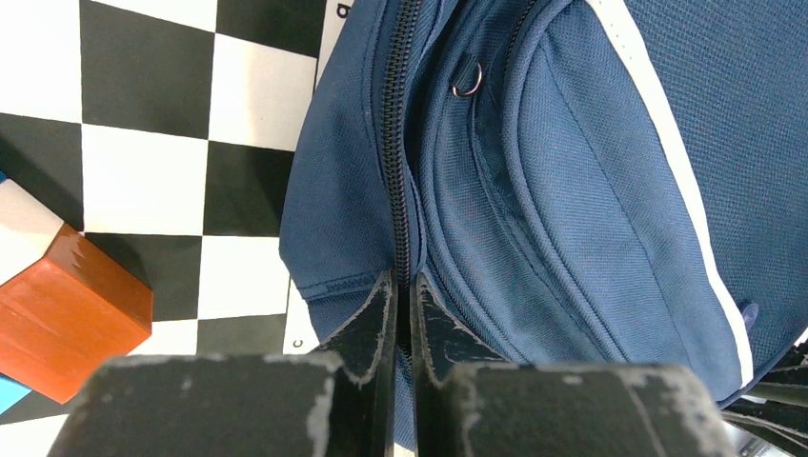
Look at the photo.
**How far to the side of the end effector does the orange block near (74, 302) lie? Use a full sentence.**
To line the gripper up with the orange block near (74, 302), it needs to move 96 mm left.

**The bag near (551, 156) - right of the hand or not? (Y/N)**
Y.

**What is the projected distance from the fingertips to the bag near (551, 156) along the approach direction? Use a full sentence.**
Along where the gripper points, the separation between its tips and the bag near (551, 156) is 21 mm.

